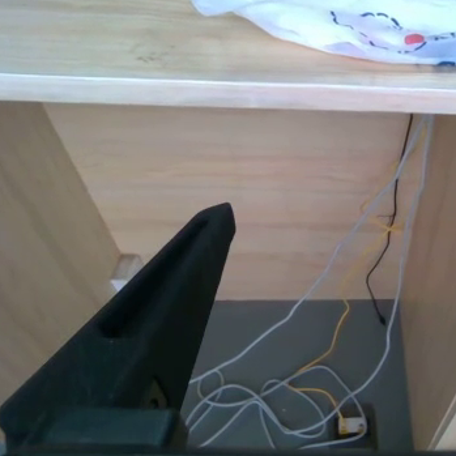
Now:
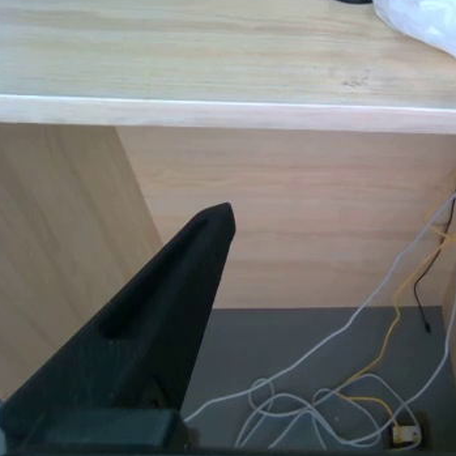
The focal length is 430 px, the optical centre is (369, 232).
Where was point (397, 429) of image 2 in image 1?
[343, 420]
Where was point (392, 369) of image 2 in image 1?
[343, 361]
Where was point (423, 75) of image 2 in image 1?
[231, 51]
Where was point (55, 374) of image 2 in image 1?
on the gripper
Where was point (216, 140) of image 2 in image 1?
[149, 130]
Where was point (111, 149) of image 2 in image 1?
[43, 138]
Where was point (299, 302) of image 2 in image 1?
[255, 294]
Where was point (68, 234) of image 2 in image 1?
out of view
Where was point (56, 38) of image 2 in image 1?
out of view
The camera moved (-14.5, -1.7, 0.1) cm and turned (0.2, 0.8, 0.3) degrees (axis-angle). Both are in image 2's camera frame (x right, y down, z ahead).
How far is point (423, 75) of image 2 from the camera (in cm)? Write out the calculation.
Match in image 1: (231, 51)
Lens distortion: small
Without the rotation = (231, 51) rotated by (-0.2, -0.8, -0.3) degrees = (224, 53)
Shift in x = 224 − 423 = -199 px
Pixels from centre = 224 − 369 = -145 px
Depth = (focal length × move right − pixels from centre × move ahead) ÷ shift = (430 × (-14.5) − (-145) × 0.1) ÷ (-199) = (-6235 − (-14.5)) ÷ (-199) = -6220.5 ÷ (-199) = 31.3 cm
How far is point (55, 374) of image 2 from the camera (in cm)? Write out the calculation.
Match in image 1: it moves with the camera, so can't triangulate
Depth by eye ≈ 7.2 cm
